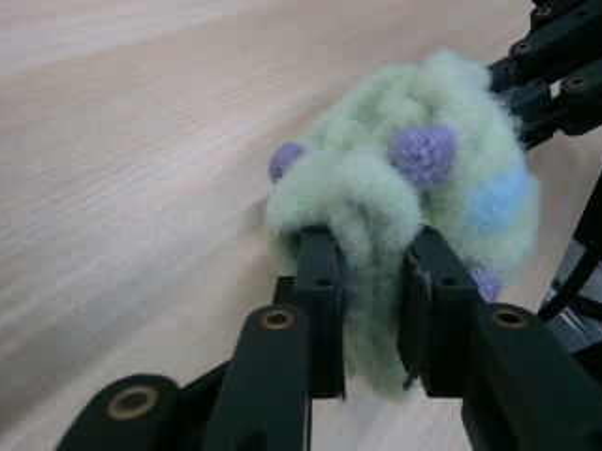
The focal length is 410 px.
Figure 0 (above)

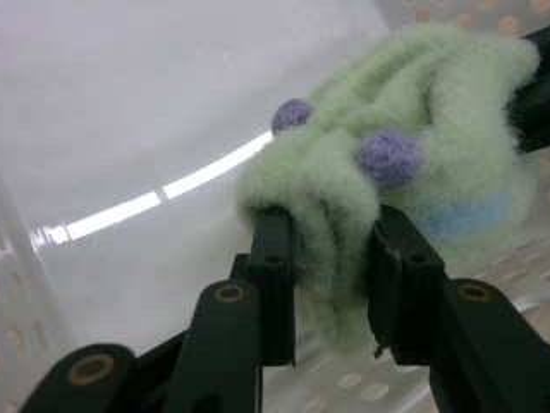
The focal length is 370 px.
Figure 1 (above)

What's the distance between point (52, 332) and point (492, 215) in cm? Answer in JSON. {"value_cm": 13.3}
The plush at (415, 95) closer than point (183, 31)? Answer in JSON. {"value": true}
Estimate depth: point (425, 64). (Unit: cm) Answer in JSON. {"value_cm": 9.6}
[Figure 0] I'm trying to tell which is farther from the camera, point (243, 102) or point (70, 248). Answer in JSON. {"value": "point (243, 102)"}
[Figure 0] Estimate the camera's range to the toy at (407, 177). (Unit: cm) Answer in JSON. {"value_cm": 9.2}
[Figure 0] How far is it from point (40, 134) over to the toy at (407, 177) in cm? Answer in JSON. {"value_cm": 10.8}
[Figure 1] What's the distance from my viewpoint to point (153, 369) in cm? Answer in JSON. {"value_cm": 6.4}
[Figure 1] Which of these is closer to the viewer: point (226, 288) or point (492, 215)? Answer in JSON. {"value": "point (226, 288)"}
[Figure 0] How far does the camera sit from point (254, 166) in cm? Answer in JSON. {"value_cm": 15.2}
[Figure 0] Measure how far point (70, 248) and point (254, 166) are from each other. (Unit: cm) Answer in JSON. {"value_cm": 6.5}
